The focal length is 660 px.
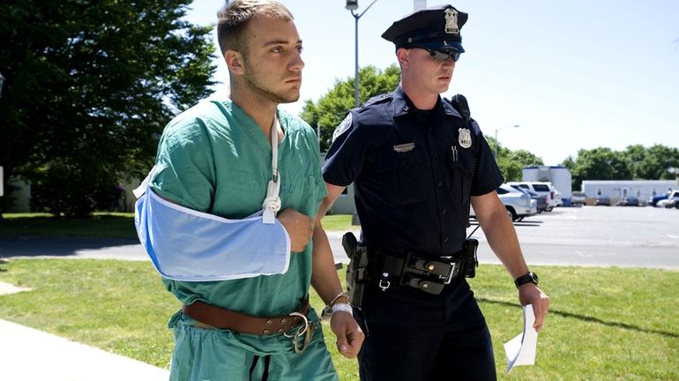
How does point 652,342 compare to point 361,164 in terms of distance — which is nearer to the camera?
point 361,164

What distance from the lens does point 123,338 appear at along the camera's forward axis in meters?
6.14

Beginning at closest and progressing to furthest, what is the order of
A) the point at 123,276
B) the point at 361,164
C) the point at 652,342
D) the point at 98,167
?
the point at 361,164, the point at 652,342, the point at 123,276, the point at 98,167

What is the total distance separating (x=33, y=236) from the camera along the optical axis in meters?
20.5

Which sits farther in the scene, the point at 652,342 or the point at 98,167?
the point at 98,167

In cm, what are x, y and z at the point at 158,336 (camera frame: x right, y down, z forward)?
(-172, 138, 624)

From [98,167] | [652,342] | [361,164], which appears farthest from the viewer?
[98,167]

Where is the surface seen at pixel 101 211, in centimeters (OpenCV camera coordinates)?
(-1332, 116, 3691)

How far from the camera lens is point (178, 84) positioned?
2817 centimetres

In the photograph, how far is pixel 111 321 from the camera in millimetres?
6910

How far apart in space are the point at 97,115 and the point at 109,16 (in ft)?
12.7

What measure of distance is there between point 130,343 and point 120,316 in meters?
1.34

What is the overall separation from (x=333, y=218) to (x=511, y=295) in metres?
23.1

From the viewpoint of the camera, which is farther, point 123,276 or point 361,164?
point 123,276

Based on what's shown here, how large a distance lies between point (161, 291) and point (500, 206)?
663 cm

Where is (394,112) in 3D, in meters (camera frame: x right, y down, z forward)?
(0.26, -0.36, 3.05)

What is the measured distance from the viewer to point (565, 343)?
19.5 feet

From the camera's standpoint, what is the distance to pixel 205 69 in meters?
29.8

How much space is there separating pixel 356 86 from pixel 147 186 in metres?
20.0

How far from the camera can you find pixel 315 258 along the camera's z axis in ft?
7.06

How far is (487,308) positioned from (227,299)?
6018 mm

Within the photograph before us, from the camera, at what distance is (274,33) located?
1858 millimetres

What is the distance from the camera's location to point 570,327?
654 cm
